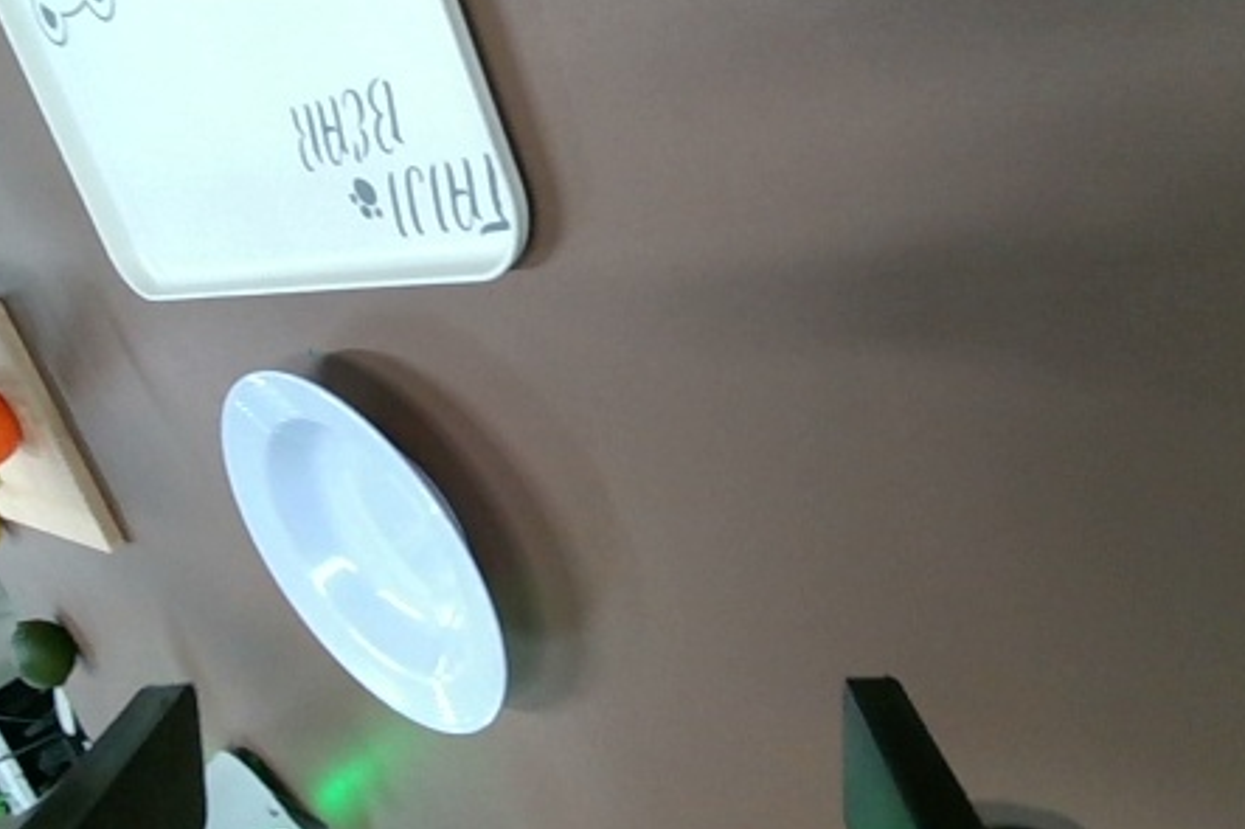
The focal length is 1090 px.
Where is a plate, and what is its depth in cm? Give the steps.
Position in the image: (366, 549)
Opposite edges: (236, 382), (494, 718)
Apparent size = √((494 − 236)² + (718 − 382)²) = 424 px
Real size ≈ 21.8 cm
Distance from the camera = focal length × real size ÷ apparent size = 1090 × 21.8 ÷ 424 = 56.0 cm
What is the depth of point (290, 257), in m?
0.542
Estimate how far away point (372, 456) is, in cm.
55.2
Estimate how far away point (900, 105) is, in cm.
29.6
